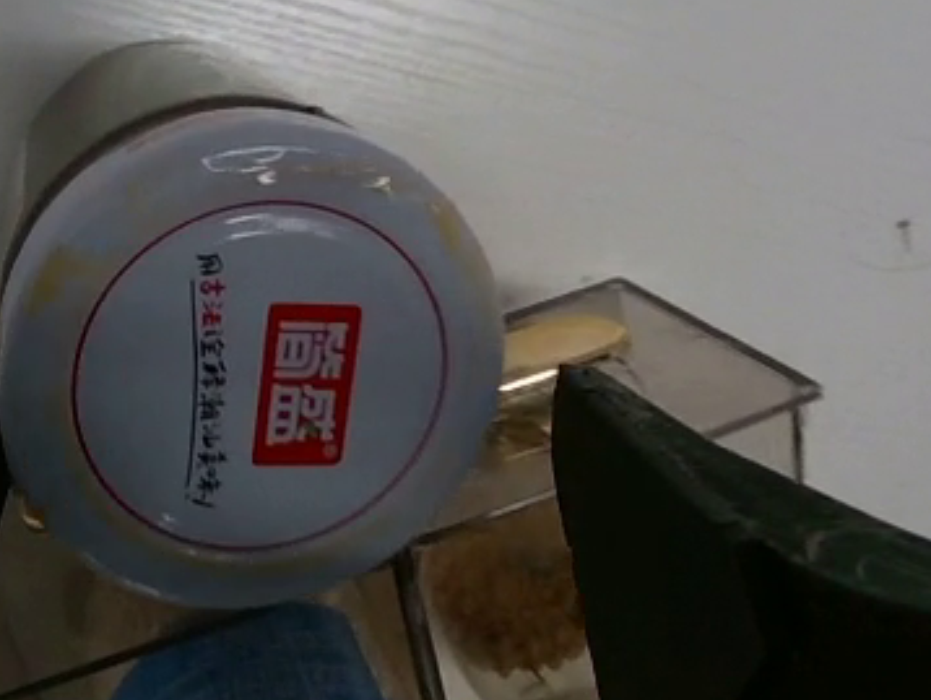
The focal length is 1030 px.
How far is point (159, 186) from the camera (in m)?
0.11
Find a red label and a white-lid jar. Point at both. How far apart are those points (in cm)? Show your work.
Red label: at (310, 363), depth: about 12.0 cm
White-lid jar: at (250, 350), depth: about 11.7 cm
Difference across the image: about 0.7 cm
Depth difference = 12.0 - 11.7 = 0.3 cm
Straight-line distance = sqrt(difference across the image^2 + depth difference^2) = sqrt(0.7^2 + 0.3^2) = 0.8 cm
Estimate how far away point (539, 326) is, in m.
0.21
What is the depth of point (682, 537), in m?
0.10
